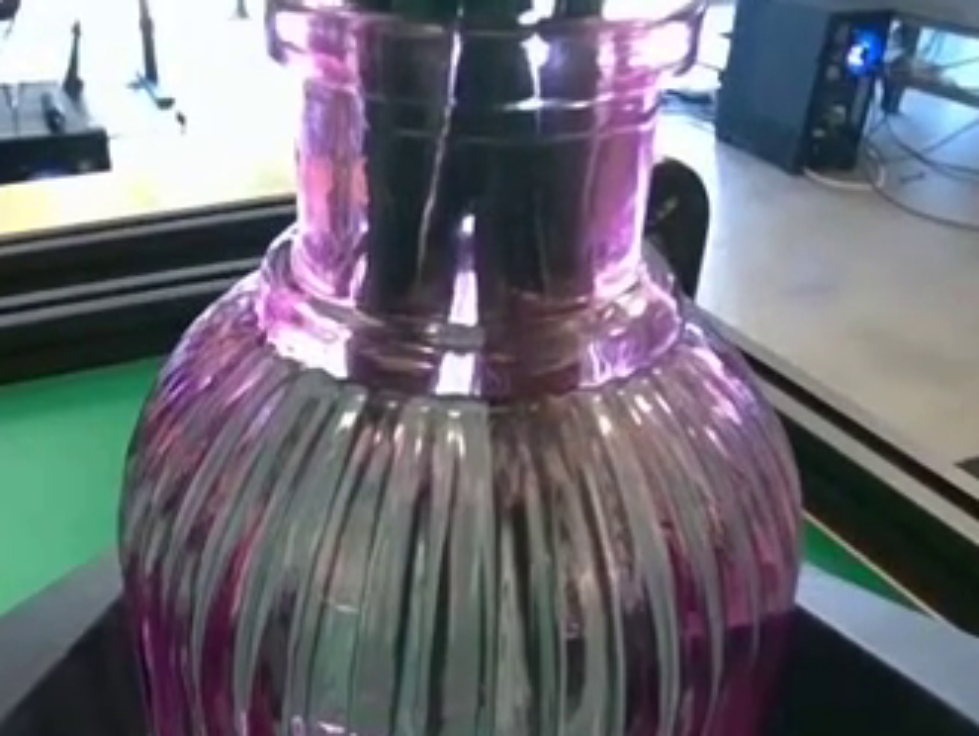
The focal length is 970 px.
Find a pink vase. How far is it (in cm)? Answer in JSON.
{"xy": [461, 508], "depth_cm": 7.0}
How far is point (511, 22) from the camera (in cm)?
6.2
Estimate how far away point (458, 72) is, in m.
0.062
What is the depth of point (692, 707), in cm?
7.7
